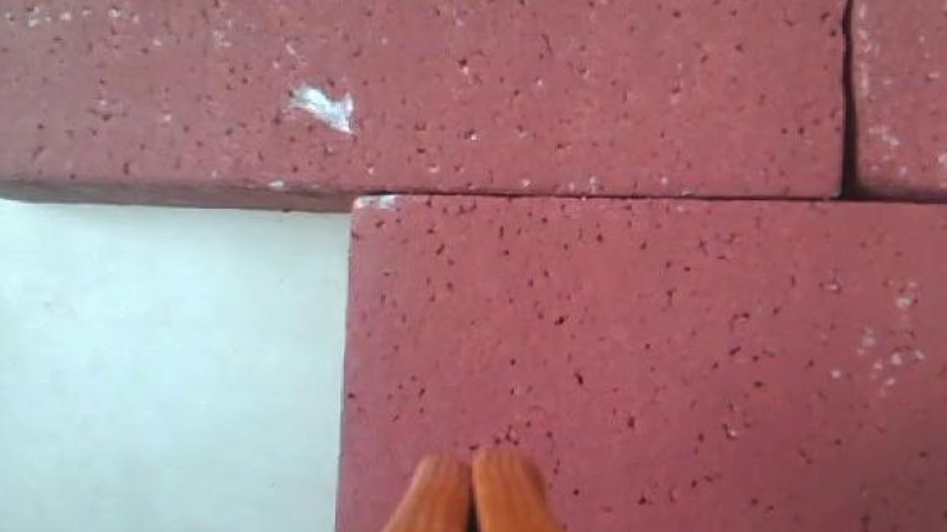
To bring the tool in line with the laid brick at column 760, row 396, nudge it right.
The estimated depth of the laid brick at column 760, row 396 from the camera is 18.5 centimetres.
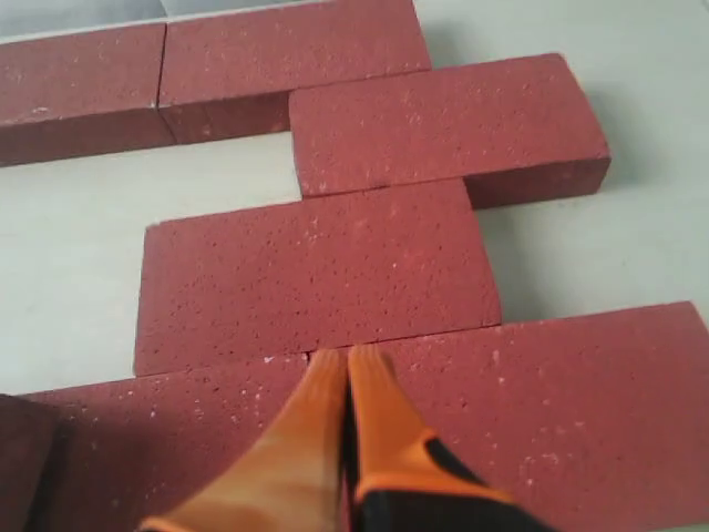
To bring the tool in line with the laid brick at column 511, row 126, nudge it right.
The estimated depth of the laid brick at column 511, row 126 from the camera is 42.4 centimetres.
